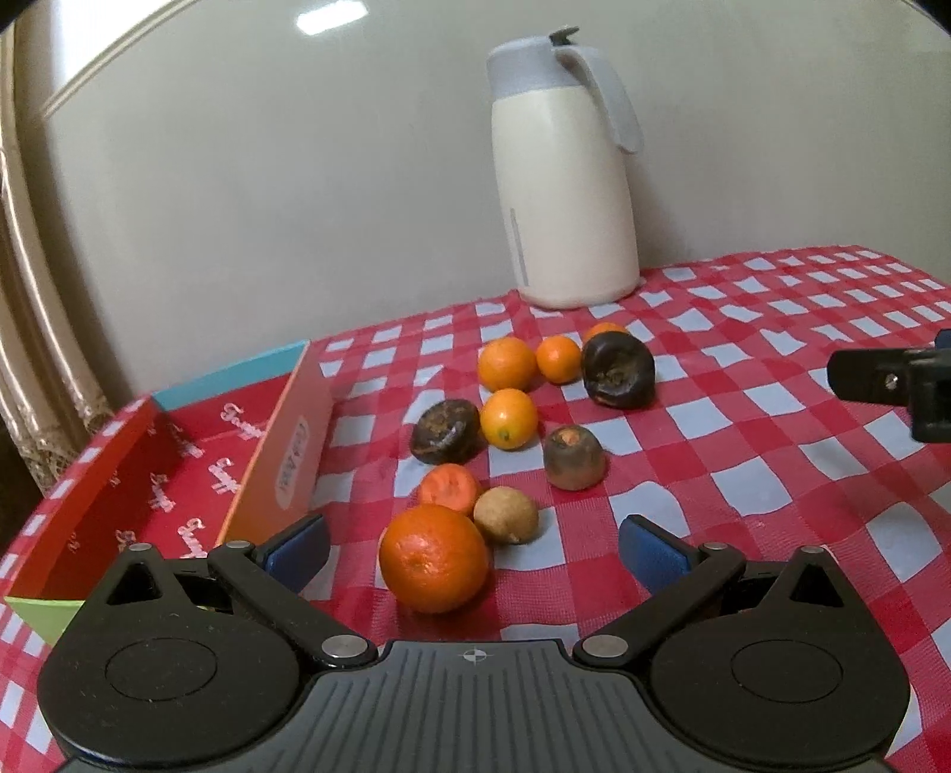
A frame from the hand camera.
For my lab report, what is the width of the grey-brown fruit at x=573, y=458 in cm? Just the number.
2.9
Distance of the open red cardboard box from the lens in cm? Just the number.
30.4
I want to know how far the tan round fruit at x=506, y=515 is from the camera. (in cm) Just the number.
17.8
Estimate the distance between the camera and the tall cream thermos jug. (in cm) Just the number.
33.8
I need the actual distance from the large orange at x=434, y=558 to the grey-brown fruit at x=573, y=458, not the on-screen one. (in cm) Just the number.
8.2
